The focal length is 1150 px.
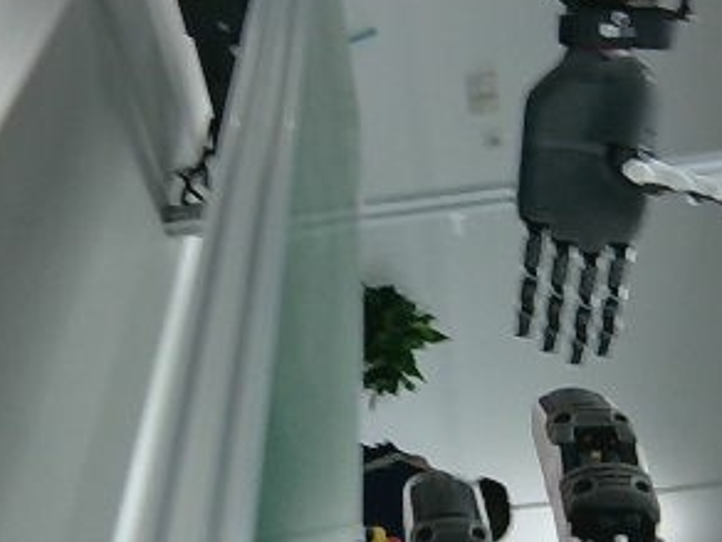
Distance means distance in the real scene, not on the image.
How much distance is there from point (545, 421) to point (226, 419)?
0.233 meters

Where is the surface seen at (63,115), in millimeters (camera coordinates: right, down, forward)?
(-219, -114, 859)

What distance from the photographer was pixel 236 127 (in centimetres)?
64.9

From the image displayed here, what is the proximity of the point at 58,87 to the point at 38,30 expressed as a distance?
45mm

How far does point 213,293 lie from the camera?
50.9 cm

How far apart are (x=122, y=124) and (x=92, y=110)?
0.267 feet

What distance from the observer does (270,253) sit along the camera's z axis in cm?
54.7

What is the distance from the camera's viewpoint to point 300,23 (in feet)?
2.529

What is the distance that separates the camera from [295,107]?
68.6 cm

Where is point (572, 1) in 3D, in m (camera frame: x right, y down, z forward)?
(0.137, -0.174, 0.754)

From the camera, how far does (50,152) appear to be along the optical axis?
0.820 meters

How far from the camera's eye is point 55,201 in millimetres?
819

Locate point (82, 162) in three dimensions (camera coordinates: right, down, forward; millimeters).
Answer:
(-213, -83, 891)

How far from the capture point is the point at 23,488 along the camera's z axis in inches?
27.52

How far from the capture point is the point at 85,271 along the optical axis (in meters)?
0.867
